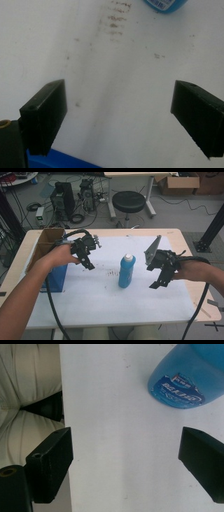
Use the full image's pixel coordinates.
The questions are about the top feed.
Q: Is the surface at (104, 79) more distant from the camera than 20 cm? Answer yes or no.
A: yes
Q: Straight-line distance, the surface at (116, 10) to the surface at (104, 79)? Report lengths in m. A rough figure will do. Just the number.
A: 0.11
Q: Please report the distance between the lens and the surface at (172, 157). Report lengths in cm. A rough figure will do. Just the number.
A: 24
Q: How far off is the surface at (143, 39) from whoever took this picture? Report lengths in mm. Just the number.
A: 233
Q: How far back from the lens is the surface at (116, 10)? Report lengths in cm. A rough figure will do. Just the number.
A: 23
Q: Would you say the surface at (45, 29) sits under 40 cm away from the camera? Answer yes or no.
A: yes
